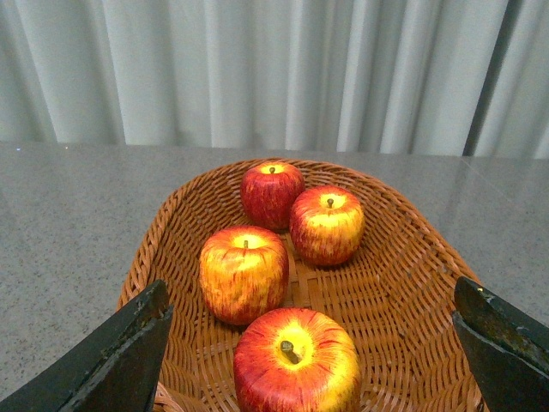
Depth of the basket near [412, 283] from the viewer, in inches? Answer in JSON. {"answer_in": 11.0}
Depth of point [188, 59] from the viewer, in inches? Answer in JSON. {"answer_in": 24.0}
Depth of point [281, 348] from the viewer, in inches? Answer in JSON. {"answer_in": 6.9}
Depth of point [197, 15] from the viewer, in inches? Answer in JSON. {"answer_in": 22.1}
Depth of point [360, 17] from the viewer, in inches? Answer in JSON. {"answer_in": 21.2}
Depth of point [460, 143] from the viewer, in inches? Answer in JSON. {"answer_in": 25.4}
